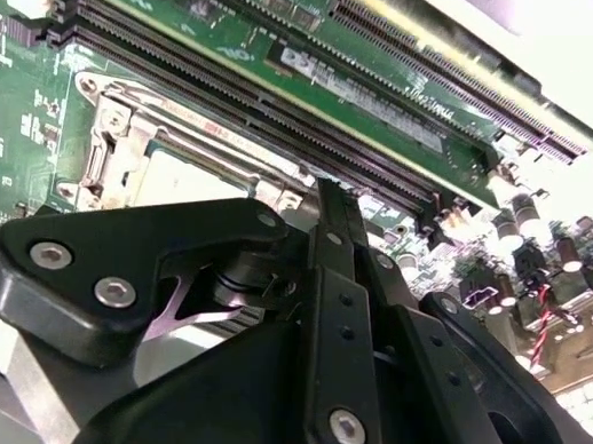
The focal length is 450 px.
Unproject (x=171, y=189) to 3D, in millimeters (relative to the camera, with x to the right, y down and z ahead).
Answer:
(-48, -12, 173)

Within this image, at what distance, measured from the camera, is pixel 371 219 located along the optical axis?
179mm

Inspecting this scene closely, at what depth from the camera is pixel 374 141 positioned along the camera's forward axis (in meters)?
0.12

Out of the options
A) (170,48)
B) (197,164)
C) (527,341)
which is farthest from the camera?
(527,341)

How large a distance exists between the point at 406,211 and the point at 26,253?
0.13 m

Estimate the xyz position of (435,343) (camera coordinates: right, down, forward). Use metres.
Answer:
(0.028, 0.025, 0.092)

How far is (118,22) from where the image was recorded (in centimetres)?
13.6

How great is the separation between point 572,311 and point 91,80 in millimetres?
200

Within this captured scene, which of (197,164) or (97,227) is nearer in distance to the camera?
(97,227)

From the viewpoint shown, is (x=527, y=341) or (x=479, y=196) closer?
(x=479, y=196)

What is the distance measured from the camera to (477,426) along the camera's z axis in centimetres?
7.3

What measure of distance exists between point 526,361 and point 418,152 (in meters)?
0.11

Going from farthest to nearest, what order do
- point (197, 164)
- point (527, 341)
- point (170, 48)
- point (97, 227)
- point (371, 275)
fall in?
point (527, 341) → point (197, 164) → point (170, 48) → point (371, 275) → point (97, 227)

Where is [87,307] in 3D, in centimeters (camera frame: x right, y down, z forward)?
(-3.1, 1.3, 6.7)

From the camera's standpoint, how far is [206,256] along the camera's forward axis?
0.318 ft

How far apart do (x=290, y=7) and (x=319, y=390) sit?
107mm

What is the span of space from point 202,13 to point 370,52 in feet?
0.16

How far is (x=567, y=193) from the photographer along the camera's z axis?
0.16 m

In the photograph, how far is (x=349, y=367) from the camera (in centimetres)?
7.3

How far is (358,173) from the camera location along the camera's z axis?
6.29 inches

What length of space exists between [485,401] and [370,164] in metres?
0.08

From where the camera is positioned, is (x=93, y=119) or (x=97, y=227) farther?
(x=93, y=119)

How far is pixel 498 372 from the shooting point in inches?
3.96
